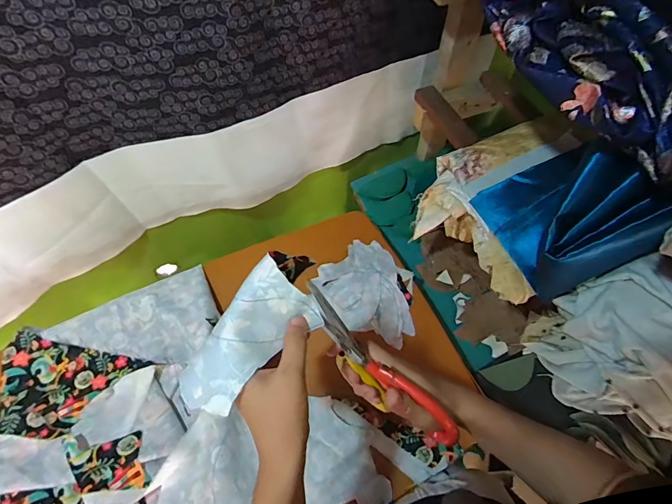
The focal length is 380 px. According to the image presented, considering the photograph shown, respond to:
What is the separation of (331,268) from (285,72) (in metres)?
0.349

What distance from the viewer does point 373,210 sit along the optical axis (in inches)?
35.31

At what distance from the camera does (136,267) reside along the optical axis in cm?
96.2

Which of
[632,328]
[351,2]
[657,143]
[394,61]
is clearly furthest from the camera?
[394,61]

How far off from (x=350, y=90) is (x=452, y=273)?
1.415 ft

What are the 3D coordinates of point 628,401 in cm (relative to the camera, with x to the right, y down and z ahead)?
(33.9, 17.2, 42.6)

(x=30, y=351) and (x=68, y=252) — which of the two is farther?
(x=68, y=252)

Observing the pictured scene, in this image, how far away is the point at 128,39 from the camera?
0.519 metres

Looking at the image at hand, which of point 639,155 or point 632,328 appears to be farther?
point 632,328

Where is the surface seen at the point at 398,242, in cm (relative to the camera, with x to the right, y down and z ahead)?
(14.4, -2.1, 85.4)

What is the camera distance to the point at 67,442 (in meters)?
0.554

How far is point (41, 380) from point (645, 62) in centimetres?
88.2

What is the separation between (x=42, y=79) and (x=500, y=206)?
0.642 m

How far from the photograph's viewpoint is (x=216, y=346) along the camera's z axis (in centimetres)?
30.4

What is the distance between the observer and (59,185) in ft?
2.196

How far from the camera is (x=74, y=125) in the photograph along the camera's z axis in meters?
0.599

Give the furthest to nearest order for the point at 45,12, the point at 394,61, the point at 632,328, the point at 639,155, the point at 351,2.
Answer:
the point at 394,61 → the point at 351,2 → the point at 45,12 → the point at 632,328 → the point at 639,155

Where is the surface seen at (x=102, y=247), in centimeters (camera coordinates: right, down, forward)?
(-47.7, -0.9, 81.4)

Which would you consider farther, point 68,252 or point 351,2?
point 68,252

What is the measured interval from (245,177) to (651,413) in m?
0.750

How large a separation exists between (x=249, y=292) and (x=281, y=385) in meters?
0.077

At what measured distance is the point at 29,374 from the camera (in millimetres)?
631

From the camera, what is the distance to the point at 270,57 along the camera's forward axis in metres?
0.623
